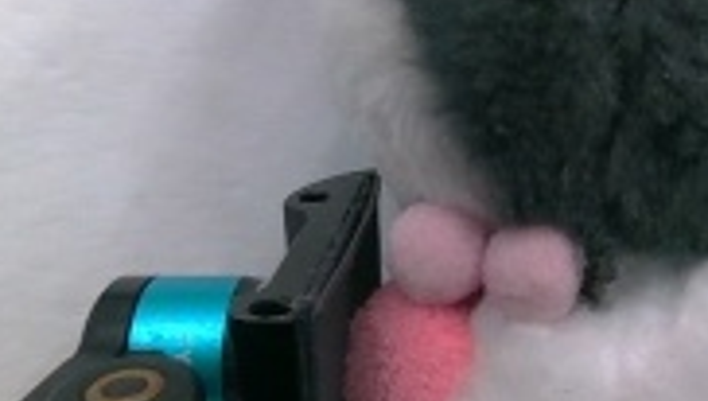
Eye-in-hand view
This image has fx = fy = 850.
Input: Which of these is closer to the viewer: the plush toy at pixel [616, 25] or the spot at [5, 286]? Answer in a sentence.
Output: In this photo, of the plush toy at pixel [616, 25] and the spot at [5, 286], the one closer to the camera is the plush toy at pixel [616, 25].
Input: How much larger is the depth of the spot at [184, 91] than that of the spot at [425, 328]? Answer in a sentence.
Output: Seen from the camera, the spot at [184, 91] lies further off than the spot at [425, 328] by about 1.5 inches.
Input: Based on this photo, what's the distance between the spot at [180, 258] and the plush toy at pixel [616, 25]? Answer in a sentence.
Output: The plush toy at pixel [616, 25] lies at a distance from the spot at [180, 258] of about 2.7 inches.
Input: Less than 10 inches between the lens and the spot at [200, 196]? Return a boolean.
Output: true
